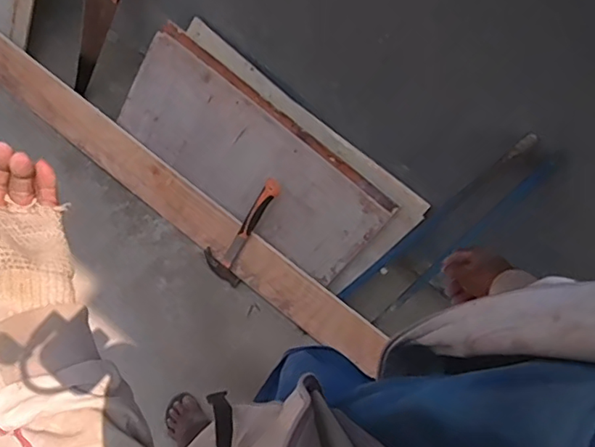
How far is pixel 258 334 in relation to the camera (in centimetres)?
142.9

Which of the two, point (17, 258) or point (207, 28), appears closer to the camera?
point (17, 258)

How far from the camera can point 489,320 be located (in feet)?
1.042

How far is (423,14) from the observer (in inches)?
37.85

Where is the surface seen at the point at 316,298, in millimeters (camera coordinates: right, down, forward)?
(38, 199, 1410)

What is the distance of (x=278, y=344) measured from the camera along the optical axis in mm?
1429

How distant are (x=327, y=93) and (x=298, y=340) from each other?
0.635 meters

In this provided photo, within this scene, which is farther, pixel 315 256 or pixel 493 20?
pixel 315 256

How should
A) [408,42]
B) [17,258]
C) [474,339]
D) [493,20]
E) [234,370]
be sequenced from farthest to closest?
[234,370] → [408,42] → [493,20] → [17,258] → [474,339]

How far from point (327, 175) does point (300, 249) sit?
0.664 ft

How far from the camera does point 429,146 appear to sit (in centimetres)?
119.1

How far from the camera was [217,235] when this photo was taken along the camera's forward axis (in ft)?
4.709

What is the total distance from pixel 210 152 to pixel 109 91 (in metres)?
0.474

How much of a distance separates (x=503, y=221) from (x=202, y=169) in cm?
72.6

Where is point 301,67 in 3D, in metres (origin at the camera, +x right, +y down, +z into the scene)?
(-0.003, -0.343, 1.249)

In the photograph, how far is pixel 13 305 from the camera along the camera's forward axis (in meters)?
0.364

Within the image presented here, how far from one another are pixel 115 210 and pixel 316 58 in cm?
70.5

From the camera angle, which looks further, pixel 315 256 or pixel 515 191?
pixel 315 256

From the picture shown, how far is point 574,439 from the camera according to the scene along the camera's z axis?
0.185m

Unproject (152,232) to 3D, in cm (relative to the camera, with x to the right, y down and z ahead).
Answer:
(-41.4, 2.7, 146.6)

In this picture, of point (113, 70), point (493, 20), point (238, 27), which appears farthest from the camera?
point (113, 70)

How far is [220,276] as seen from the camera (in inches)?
56.94

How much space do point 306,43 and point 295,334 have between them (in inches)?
28.40
